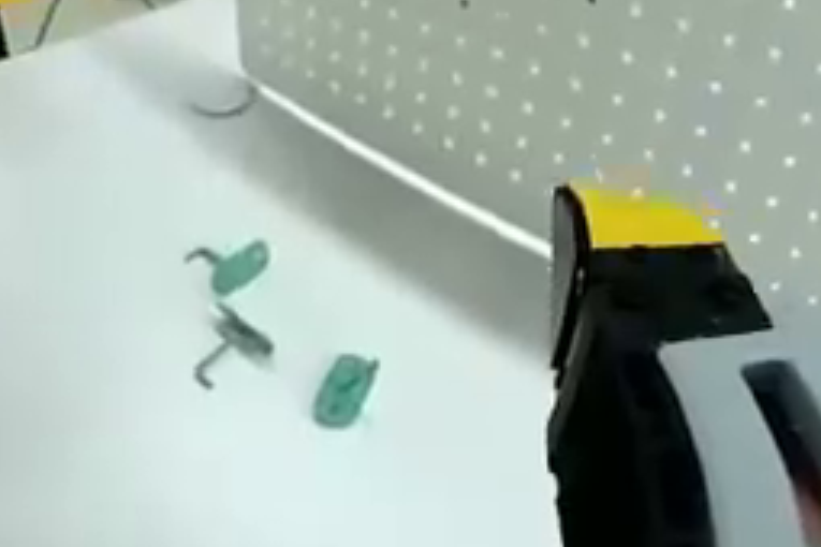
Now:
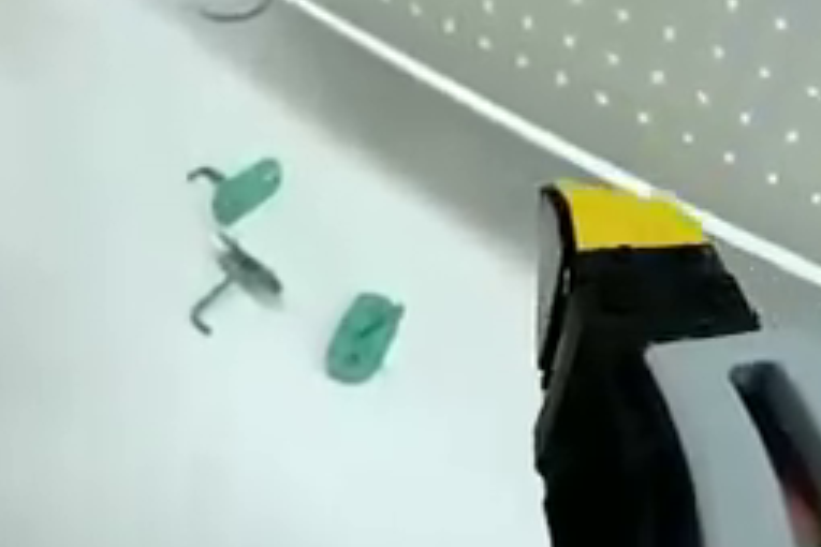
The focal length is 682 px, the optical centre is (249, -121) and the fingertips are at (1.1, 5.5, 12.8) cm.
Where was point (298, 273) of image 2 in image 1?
[287, 336]
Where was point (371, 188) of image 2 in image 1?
[351, 267]
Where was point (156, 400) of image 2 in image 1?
[156, 448]
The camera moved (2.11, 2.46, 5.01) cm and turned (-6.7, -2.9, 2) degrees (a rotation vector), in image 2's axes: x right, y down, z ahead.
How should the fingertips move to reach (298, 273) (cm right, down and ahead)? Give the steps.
Same point in image 1: (287, 336)
Lens distortion: too large to triangulate
Depth ≈ 28.2 cm
Right of the camera ≈ 2.3 cm
Down from the camera ≈ 18.6 cm
Offset = (right, down, depth) - fingertips = (2.3, 18.6, 28.2) - (1.1, 5.5, 12.8) = (1.2, 13.1, 15.4) cm
If I closed now, would that point be between the fingertips? no
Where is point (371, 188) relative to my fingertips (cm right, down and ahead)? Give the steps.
Same point in image 1: (351, 267)
Lens distortion: too large to triangulate
Depth ≈ 32.8 cm
Right of the camera ≈ 6.5 cm
Down from the camera ≈ 16.3 cm
Offset = (right, down, depth) - fingertips = (6.5, 16.3, 32.8) - (1.1, 5.5, 12.8) = (5.4, 10.8, 20.0) cm
If I closed now, would that point be between the fingertips? no
